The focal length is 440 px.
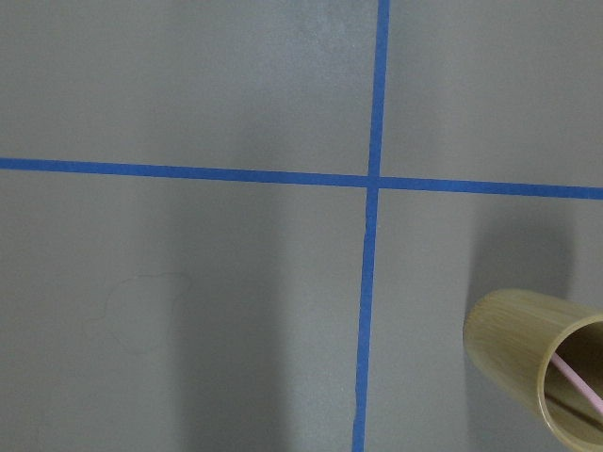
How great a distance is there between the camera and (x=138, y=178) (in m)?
0.385

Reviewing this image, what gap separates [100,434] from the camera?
386 millimetres

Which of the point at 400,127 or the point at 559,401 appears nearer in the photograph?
the point at 559,401

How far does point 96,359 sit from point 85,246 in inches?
3.97

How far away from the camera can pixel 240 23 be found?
38.2 centimetres

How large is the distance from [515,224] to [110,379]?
378mm

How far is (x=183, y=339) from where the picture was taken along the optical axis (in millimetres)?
383

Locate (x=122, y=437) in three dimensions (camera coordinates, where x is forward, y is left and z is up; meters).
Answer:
(0.385, 0.160, -0.189)

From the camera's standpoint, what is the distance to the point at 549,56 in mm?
371

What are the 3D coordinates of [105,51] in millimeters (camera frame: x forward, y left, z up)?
(387, 176, 155)

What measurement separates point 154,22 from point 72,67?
3.34 inches

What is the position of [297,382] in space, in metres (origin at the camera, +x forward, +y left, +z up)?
(0.379, 0.005, -0.138)

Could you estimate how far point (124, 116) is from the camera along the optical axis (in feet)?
1.267

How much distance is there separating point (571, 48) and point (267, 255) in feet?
1.036

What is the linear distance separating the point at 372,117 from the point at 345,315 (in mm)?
174

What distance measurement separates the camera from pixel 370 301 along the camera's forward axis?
0.377m

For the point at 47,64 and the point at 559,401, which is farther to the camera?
the point at 47,64

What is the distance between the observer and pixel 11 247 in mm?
390

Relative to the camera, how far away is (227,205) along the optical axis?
382mm

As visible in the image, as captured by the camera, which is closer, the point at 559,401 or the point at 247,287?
the point at 559,401

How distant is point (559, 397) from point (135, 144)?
1.281 ft
